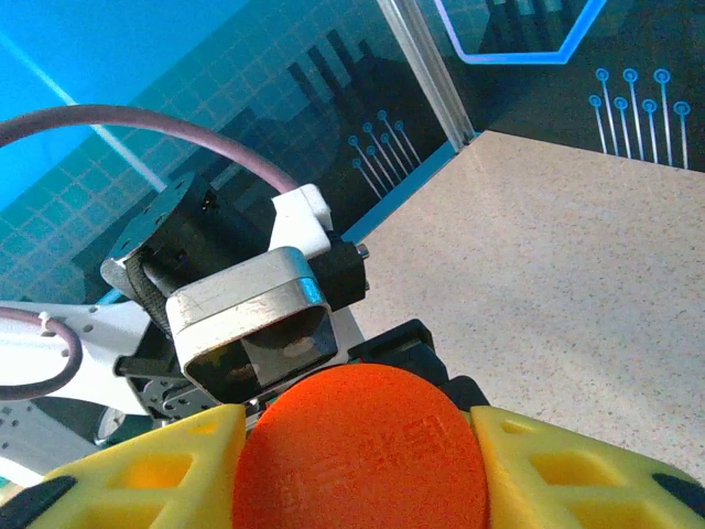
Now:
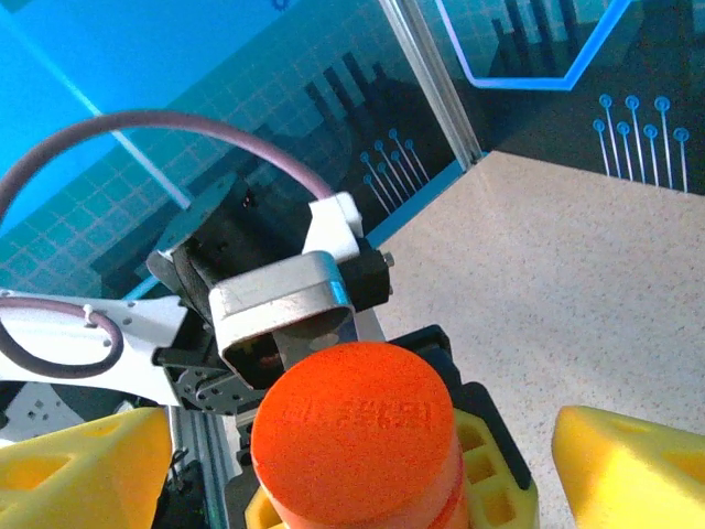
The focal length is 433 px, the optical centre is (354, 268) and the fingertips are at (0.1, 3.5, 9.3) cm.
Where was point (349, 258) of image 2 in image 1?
[320, 253]
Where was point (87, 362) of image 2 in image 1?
[41, 379]
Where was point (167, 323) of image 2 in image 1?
[131, 329]
